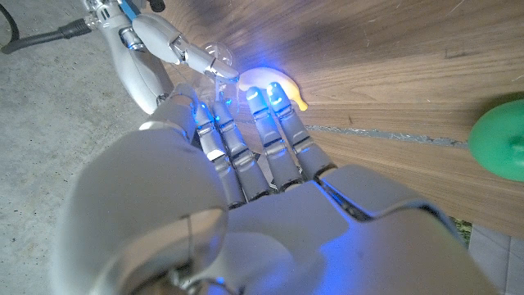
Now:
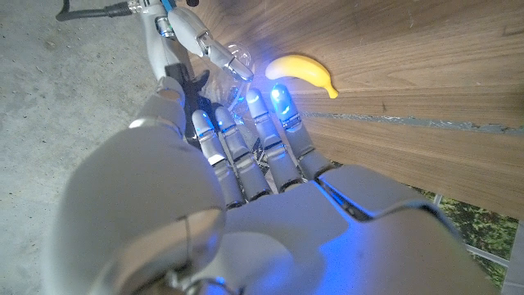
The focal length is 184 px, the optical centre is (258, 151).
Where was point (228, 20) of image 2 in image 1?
[197, 29]
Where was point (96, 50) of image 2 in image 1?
[53, 54]
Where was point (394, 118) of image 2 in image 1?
[360, 130]
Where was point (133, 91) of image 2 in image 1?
[99, 99]
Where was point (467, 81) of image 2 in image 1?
[420, 98]
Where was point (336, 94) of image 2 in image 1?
[305, 107]
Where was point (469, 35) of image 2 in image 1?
[417, 56]
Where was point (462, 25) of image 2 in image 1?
[410, 47]
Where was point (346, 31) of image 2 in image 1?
[310, 47]
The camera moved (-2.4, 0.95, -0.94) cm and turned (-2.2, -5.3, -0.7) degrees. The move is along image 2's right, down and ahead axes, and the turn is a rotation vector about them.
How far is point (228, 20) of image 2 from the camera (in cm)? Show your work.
Match in image 1: (197, 29)
Lens distortion: small, but non-square pixels can throw off triangulation
Estimated depth ≈ 39.1 cm
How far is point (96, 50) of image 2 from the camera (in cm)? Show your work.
Match in image 1: (53, 54)
Lens distortion: small, but non-square pixels can throw off triangulation
Estimated depth ≈ 63.6 cm
